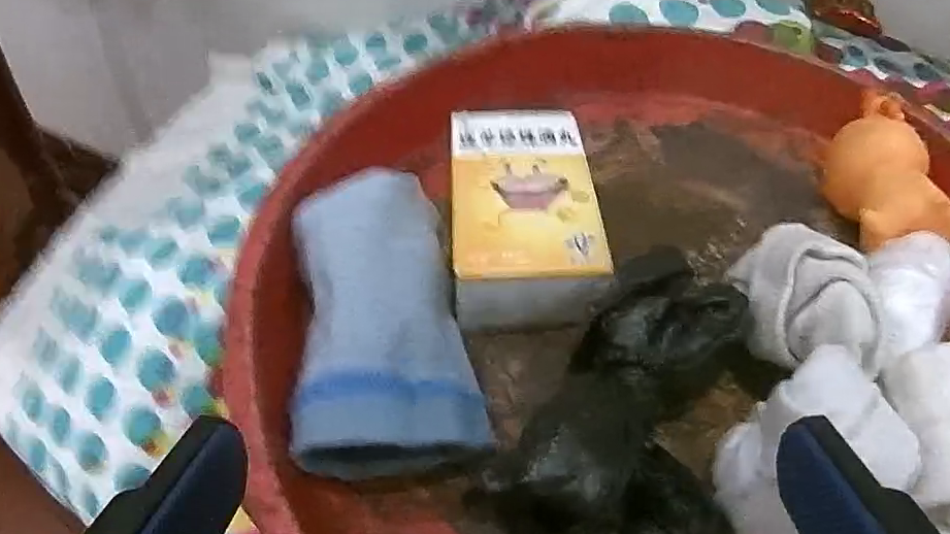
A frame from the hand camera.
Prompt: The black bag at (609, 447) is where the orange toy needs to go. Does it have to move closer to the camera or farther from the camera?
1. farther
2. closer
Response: 2

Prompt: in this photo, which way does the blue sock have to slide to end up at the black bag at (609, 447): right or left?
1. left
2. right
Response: 2

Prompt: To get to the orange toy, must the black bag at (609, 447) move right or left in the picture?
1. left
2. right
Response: 2

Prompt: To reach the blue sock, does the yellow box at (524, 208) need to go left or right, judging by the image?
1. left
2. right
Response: 1

